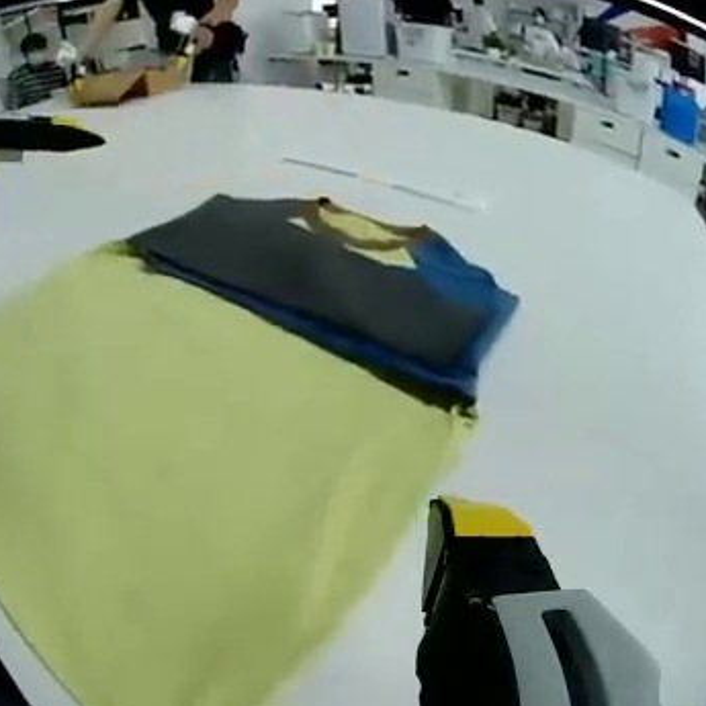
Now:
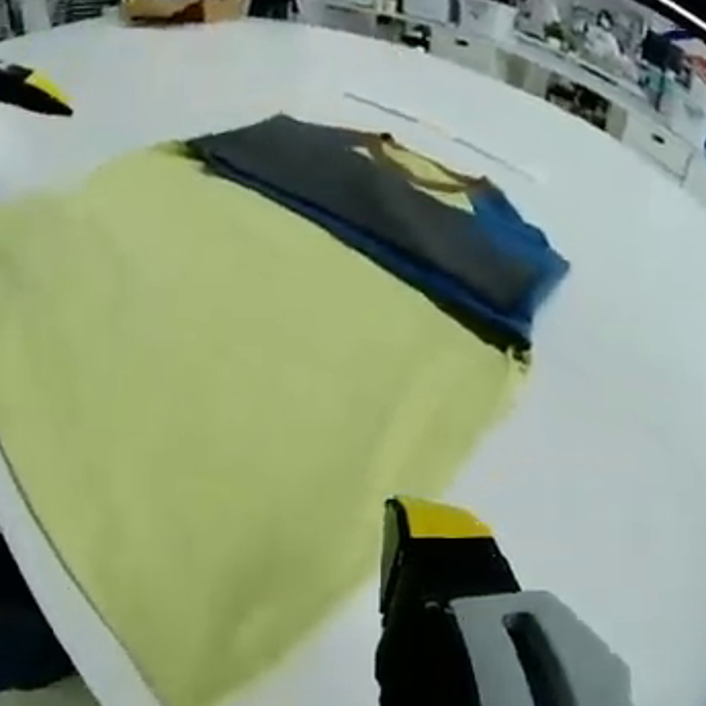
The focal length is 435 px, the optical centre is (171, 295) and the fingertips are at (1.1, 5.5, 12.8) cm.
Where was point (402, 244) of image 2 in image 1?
[337, 320]
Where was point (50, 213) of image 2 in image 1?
[2, 334]
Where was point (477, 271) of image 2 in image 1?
[416, 332]
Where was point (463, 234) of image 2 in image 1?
[402, 294]
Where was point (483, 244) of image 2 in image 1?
[424, 301]
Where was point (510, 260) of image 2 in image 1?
[452, 313]
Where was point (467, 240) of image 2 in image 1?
[406, 300]
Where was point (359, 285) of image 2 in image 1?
[295, 369]
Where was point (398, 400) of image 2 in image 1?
[336, 481]
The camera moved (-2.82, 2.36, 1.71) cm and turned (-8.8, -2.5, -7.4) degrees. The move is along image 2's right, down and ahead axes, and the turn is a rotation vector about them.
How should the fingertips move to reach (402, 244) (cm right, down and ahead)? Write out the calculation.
In image 1: (337, 320)
Lens distortion: too large to triangulate
Estimated depth: about 26.1 cm
Right of the camera: about 15.5 cm
Down from the camera: about -3.5 cm
From the fingertips = (right, down, depth) - fingertips = (15.5, -3.5, 26.1) - (1.1, 5.5, 12.8) = (14.4, -9.0, 13.3) cm
Is that point where the fingertips would close? no
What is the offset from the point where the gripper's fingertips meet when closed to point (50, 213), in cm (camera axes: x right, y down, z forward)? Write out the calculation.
In image 1: (2, 334)
Lens distortion: too large to triangulate
Estimated depth: about 33.7 cm
Right of the camera: about -9.8 cm
Down from the camera: about -6.6 cm
From the fingertips = (right, down, depth) - fingertips = (-9.8, -6.6, 33.7) - (1.1, 5.5, 12.8) = (-10.9, -12.1, 20.9) cm
Is that point where the fingertips would close? no
